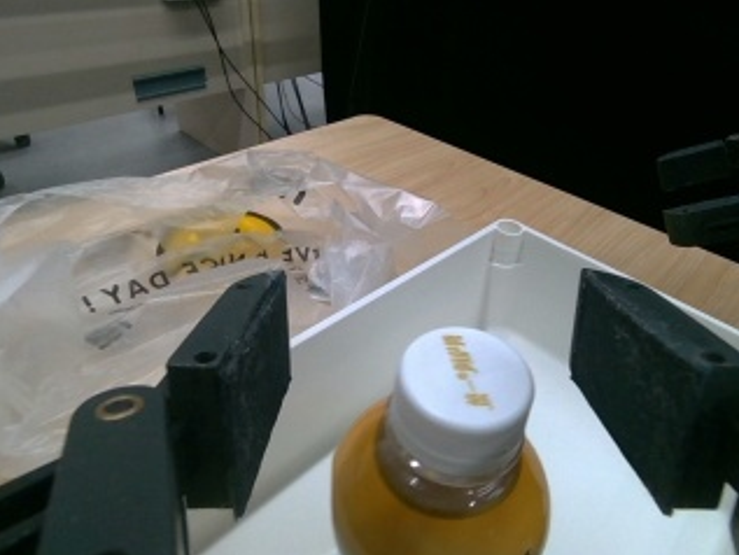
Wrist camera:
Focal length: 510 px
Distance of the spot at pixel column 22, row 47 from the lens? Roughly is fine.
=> 117 centimeters
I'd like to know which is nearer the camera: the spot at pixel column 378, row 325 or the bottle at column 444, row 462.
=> the bottle at column 444, row 462
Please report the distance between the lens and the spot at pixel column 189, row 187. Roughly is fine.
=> 35 centimeters
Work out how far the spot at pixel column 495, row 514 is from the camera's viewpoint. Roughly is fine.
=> 11 centimeters
